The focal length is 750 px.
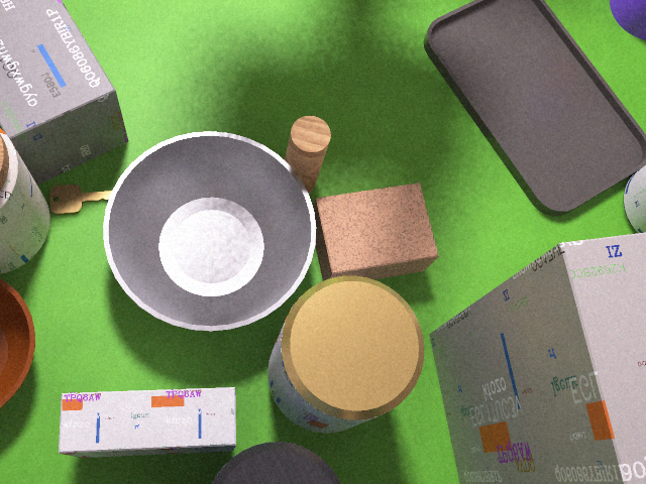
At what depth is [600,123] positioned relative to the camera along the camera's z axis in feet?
1.849

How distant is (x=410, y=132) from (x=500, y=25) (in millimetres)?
120

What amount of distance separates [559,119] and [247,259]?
25.8 cm

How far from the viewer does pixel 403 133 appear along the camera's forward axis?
542mm

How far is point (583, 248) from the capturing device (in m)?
0.309

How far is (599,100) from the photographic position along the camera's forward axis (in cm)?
57.0

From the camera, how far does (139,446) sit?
1.256 ft

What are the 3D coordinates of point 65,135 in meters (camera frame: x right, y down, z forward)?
(-0.158, -0.065, 0.456)

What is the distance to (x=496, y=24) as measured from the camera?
57.8 centimetres

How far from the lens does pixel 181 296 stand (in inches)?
18.63

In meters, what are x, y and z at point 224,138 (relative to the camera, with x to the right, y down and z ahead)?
(-0.063, -0.066, 0.476)

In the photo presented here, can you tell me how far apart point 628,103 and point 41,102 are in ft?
1.391

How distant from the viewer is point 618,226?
0.542 m

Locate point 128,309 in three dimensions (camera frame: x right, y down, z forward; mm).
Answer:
(-124, 43, 476)

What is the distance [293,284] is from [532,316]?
15.8cm

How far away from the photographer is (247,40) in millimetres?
548
